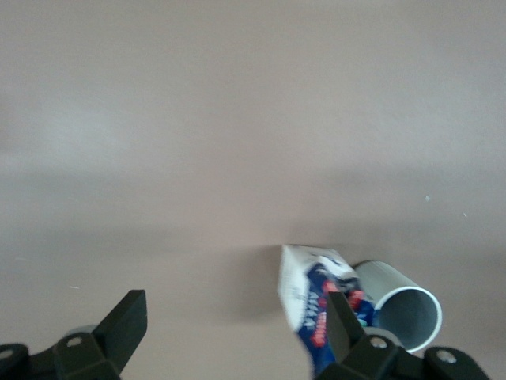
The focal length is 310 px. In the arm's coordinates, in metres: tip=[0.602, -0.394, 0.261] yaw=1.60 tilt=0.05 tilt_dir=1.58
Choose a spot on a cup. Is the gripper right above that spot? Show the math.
Cup: pixel (408, 310)
Spot straight below the gripper: (239, 221)
Offset right in the picture: about 0.221 m
Offset up in the picture: about -0.116 m
Picture right, in the arm's axes = (cos(yaw), sin(yaw)) = (cos(1.60), sin(1.60)) = (-0.029, 1.000)
Picture up, in the arm's axes = (-sin(yaw), cos(yaw)) = (-1.000, -0.029)
Move = offset right * picture right + offset up * picture up = 0.221 * (-0.029, 1.000) + (-0.116) * (-1.000, -0.029) = (0.110, 0.224) m
Goal = tip + move = (0.602, -0.394) + (0.110, 0.224) = (0.712, -0.170) m
Distance to move = sqrt(0.110^2 + 0.224^2) = 0.250 m
Lined up (within 0.02 m)? 0.250 >= 0.02, so no
